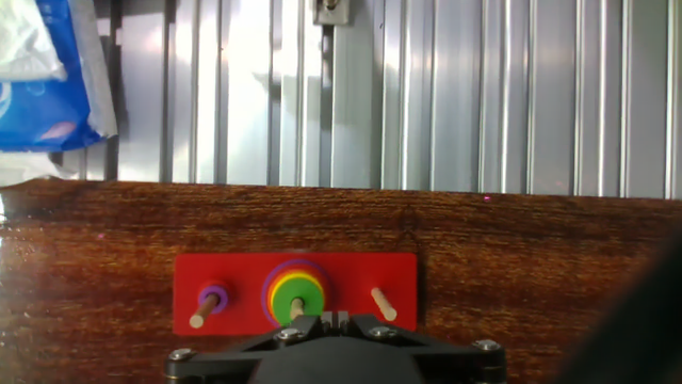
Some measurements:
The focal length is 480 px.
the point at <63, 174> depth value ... 32.6 cm
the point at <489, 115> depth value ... 37.5 cm
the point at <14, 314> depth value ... 34.6 cm
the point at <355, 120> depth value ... 36.8 cm
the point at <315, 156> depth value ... 36.6 cm
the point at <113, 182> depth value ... 35.2 cm
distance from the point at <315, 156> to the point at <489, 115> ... 13.9 cm
